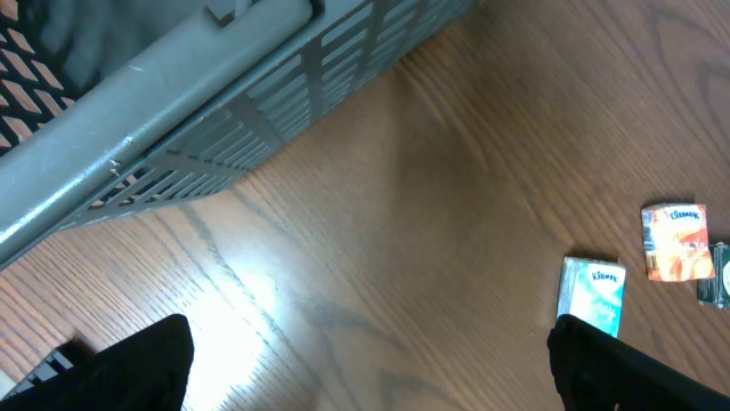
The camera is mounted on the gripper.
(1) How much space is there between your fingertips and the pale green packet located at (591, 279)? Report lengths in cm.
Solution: 32.8 cm.
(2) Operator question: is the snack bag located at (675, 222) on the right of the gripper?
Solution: Yes.
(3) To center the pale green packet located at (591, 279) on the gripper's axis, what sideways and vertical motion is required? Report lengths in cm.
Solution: Right: 21.0 cm; down: 14.0 cm.
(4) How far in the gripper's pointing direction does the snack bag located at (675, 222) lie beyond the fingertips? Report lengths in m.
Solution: 0.242 m.
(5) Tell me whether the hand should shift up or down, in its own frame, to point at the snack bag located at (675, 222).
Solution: Down.
